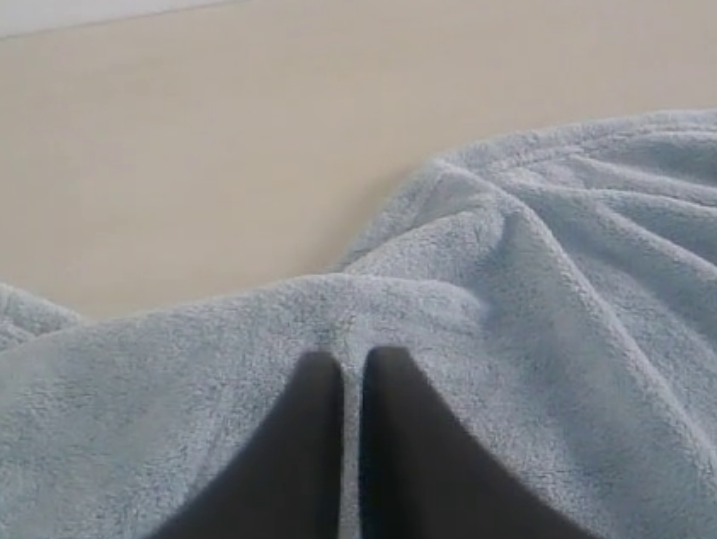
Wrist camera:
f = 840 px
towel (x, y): (576, 331)
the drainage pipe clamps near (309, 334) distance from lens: Drainage pipe clamps not visible
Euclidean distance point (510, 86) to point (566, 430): 25 cm
